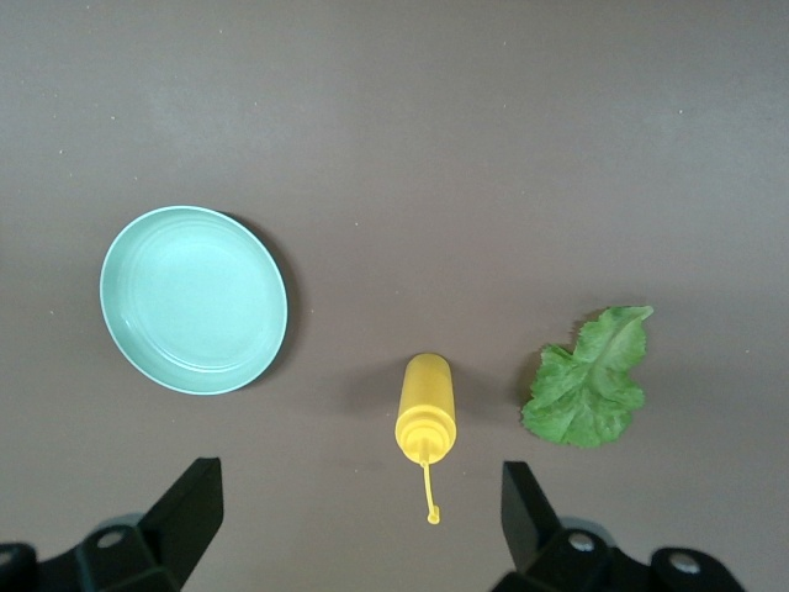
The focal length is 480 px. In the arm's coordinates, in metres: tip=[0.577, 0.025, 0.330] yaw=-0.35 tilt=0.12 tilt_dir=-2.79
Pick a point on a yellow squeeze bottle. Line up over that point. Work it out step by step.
Yellow squeeze bottle: pixel (425, 431)
Going straight down, the gripper lands at: (412, 294)
Gap right in the image ≈ 0.018 m
Gap up in the image ≈ -0.060 m
Image right, in the arm's axes = (cos(yaw), sin(yaw)) = (cos(-0.35), sin(-0.35)) = (0.939, -0.343)
Image up, in the arm's axes = (-sin(yaw), cos(yaw)) = (0.343, 0.939)
Move = gap right × image right + gap up × image up = 0.018 × (0.939, -0.343) + (-0.060) × (0.343, 0.939) = (-0.004, -0.063) m
New position = tip + move = (0.577, 0.025) + (-0.004, -0.063) = (0.573, -0.038) m
Distance to move = √((-0.004)² + (-0.063)²) = 0.063 m
Already lined up (within 0.02 m)? 0.063 ≥ 0.02, so no
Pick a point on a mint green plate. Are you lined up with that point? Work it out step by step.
Mint green plate: pixel (192, 289)
Going straight down, the gripper lands at: (412, 294)
Gap right in the image ≈ -0.231 m
Gap up in the image ≈ 0.006 m
Image right, in the arm's axes = (cos(yaw), sin(yaw)) = (cos(-0.35), sin(-0.35)) = (0.939, -0.343)
Image up, in the arm's axes = (-sin(yaw), cos(yaw)) = (0.343, 0.939)
Move = gap right × image right + gap up × image up = -0.231 × (0.939, -0.343) + 0.006 × (0.343, 0.939) = (-0.215, 0.085) m
New position = tip + move = (0.577, 0.025) + (-0.215, 0.085) = (0.362, 0.110) m
Distance to move = √((-0.215)² + 0.085²) = 0.231 m
Lined up (within 0.02 m)? 0.231 ≥ 0.02, so no
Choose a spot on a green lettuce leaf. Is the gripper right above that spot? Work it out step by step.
Green lettuce leaf: pixel (584, 395)
Going straight down, the gripper lands at: (412, 294)
Gap right in the image ≈ 0.176 m
Gap up in the image ≈ -0.104 m
Image right, in the arm's axes = (cos(yaw), sin(yaw)) = (cos(-0.35), sin(-0.35)) = (0.939, -0.343)
Image up, in the arm's axes = (-sin(yaw), cos(yaw)) = (0.343, 0.939)
Move = gap right × image right + gap up × image up = 0.176 × (0.939, -0.343) + (-0.104) × (0.343, 0.939) = (0.130, -0.158) m
New position = tip + move = (0.577, 0.025) + (0.130, -0.158) = (0.707, -0.133) m
Distance to move = √(0.130² + (-0.158)²) = 0.205 m
Lined up (within 0.02 m)? 0.205 ≥ 0.02, so no
